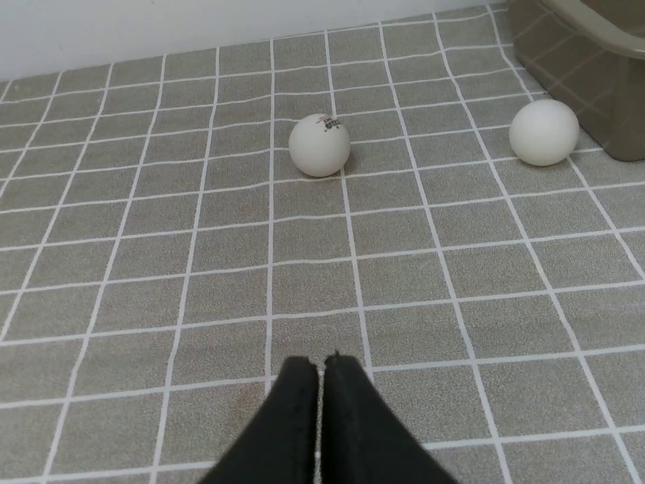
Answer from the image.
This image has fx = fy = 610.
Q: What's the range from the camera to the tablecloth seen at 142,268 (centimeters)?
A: roughly 33.9 cm
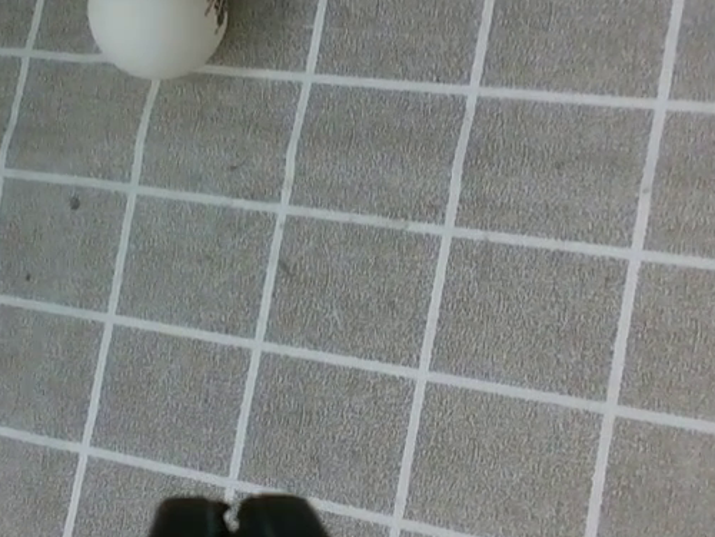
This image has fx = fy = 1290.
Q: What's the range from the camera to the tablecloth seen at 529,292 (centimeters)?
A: roughly 35.6 cm
